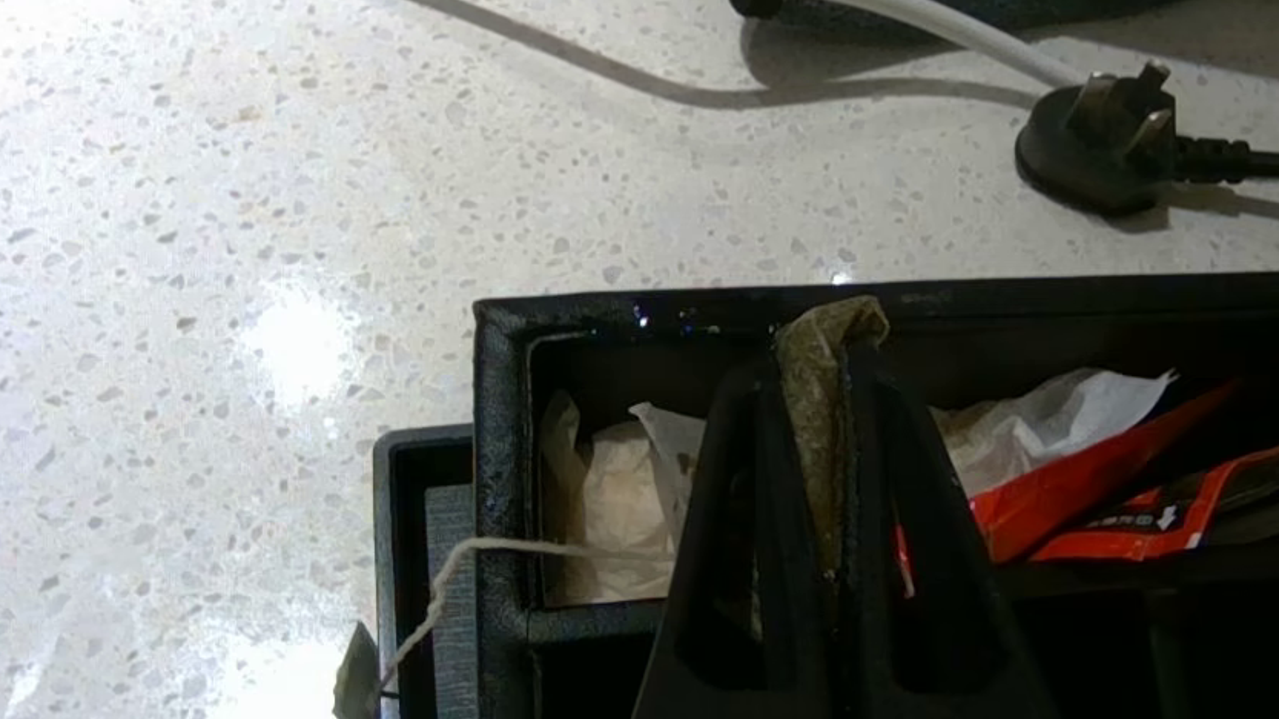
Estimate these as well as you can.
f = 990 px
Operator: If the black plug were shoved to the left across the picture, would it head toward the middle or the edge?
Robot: the middle
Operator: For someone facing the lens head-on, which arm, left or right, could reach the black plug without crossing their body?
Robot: left
